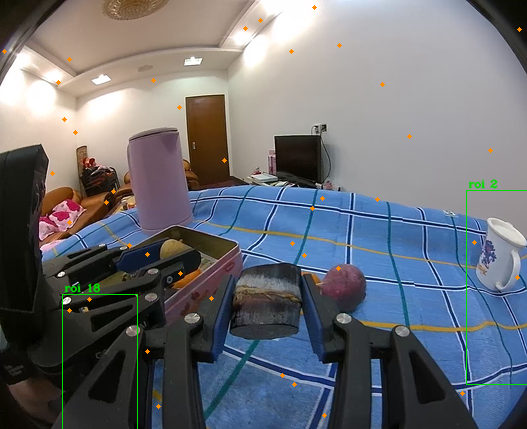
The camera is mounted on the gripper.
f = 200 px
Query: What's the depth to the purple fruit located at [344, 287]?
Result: 18.5 centimetres
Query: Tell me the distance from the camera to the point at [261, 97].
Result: 253.3 centimetres
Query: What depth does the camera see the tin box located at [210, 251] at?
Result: 30.8 centimetres
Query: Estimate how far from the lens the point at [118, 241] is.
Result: 37.2 centimetres
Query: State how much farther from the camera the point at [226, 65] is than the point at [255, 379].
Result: 311.5 centimetres
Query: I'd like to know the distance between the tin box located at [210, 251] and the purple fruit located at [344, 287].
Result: 20.6 centimetres
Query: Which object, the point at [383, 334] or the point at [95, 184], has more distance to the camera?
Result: The point at [95, 184]
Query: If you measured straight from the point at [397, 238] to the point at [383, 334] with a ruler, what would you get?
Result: 31.0 centimetres
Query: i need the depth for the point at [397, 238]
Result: 31.1 centimetres
